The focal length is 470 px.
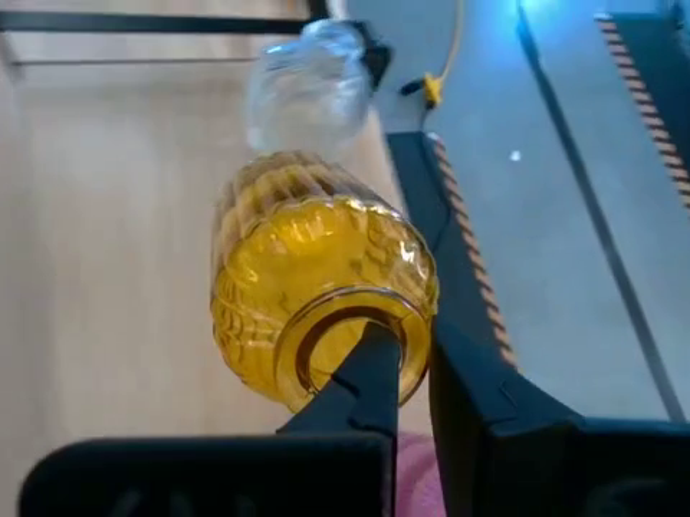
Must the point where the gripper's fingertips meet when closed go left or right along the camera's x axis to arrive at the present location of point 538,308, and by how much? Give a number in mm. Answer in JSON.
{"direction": "right", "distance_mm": 617}

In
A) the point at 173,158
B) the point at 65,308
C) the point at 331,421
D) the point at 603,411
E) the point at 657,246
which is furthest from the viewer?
the point at 657,246

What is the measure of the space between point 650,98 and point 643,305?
1016 millimetres

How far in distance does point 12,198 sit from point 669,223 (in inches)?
83.54

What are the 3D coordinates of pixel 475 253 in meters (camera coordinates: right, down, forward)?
(0.420, -0.016, 1.482)

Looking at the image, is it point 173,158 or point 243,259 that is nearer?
point 243,259

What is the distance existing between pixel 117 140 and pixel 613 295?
1738 mm

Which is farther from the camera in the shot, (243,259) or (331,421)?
(243,259)

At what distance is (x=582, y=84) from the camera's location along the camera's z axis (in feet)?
6.303

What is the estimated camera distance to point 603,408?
1.446 metres

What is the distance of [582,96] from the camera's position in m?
1.895

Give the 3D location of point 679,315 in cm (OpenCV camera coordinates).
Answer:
(124.8, 21.2, 166.9)

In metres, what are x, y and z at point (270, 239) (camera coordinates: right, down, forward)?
(-0.017, -0.004, 0.108)

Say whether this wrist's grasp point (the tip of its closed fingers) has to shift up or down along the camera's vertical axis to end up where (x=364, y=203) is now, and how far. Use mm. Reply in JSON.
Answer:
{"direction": "up", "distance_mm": 32}

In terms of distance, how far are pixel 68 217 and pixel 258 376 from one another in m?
0.178

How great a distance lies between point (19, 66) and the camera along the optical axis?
25.4 cm

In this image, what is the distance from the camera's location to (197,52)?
28.6 centimetres

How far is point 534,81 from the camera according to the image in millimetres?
1843

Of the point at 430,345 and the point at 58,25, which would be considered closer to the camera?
the point at 430,345

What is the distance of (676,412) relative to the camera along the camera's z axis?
152.3 cm

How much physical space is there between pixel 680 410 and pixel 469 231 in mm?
968

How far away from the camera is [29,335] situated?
34.6 centimetres

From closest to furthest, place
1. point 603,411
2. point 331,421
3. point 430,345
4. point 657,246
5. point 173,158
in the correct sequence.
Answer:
point 331,421 < point 430,345 < point 173,158 < point 603,411 < point 657,246

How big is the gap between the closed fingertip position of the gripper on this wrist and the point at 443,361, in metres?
0.027

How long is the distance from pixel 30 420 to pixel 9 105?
253 mm

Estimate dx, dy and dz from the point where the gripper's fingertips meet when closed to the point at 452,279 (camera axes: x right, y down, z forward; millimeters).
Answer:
(315, 45, 1311)

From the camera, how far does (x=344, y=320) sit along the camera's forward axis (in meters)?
0.101
